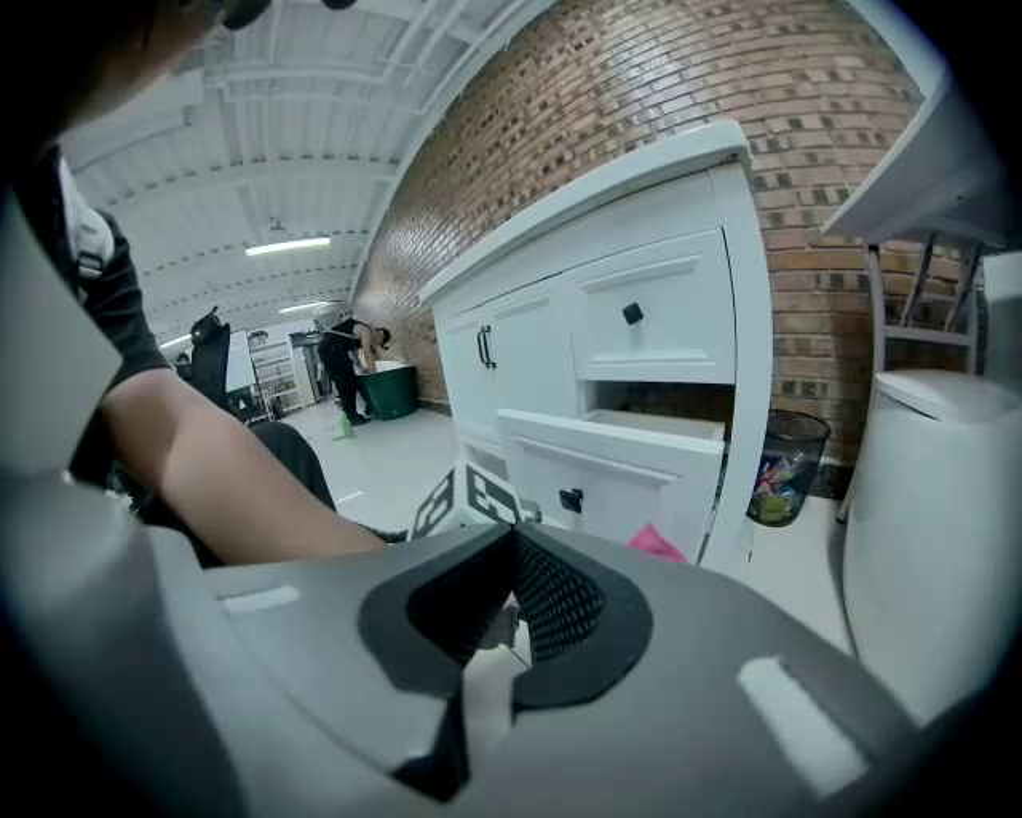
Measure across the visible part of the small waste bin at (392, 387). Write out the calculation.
Real span ≈ 51.1 cm
Edge pixels: (368, 397), (415, 380)
Apparent span = √((415 - 368)² + (397 - 380)²) = 50 px
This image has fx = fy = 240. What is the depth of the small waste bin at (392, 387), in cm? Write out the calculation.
Depth = focal length · real span / apparent span = 240 · 51.1 / 50 = 245.3 cm
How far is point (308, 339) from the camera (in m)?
4.29
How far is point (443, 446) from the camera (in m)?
1.48
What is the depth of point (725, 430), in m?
0.33
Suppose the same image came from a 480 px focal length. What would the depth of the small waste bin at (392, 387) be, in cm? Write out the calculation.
Depth = focal length · real span / apparent span = 480 · 51.1 / 50 = 490.6 cm
